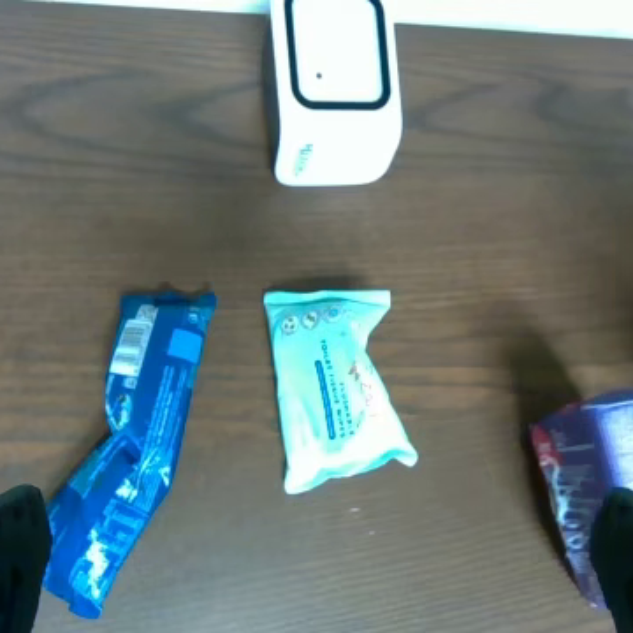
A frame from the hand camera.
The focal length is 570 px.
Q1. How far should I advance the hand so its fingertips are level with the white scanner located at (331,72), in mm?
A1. Approximately 349 mm

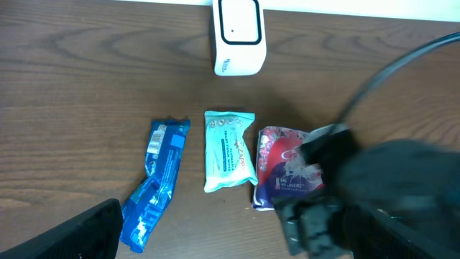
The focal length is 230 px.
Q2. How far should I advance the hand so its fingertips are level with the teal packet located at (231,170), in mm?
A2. Approximately 210 mm

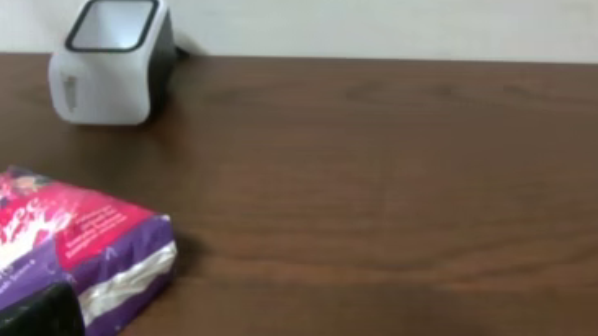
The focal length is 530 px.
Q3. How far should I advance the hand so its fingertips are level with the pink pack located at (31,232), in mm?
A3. Approximately 146 mm

